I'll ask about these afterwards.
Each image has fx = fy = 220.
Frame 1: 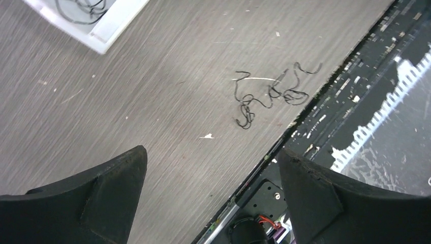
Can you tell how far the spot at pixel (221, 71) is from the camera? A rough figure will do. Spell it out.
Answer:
thirty-three centimetres
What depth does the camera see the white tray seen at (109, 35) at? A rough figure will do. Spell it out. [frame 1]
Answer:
twenty-seven centimetres
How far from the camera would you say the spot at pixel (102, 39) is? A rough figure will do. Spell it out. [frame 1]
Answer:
twenty-six centimetres
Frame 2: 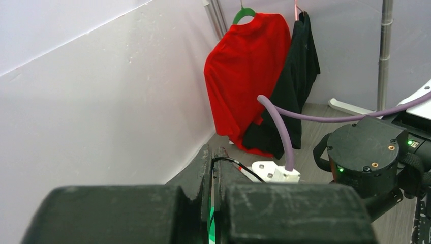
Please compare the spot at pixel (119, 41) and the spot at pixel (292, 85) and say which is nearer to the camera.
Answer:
the spot at pixel (292, 85)
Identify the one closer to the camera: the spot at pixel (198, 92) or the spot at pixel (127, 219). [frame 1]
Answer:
the spot at pixel (127, 219)
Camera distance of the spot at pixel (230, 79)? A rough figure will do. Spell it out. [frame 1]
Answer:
thirty-four centimetres
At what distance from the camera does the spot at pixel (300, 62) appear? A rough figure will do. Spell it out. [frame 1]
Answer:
thirty-five centimetres
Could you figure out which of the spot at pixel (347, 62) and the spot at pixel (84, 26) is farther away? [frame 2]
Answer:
the spot at pixel (347, 62)
